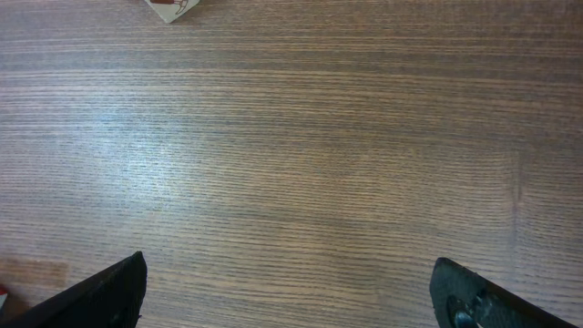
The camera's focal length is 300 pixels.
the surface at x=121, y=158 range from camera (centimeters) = 20.8
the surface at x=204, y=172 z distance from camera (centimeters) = 20.0
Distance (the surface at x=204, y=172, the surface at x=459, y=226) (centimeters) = 16.4
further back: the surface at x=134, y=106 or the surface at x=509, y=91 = surface at x=134, y=106
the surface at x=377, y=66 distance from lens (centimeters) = 19.2
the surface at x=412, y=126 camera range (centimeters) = 18.6
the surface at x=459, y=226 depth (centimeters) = 17.7
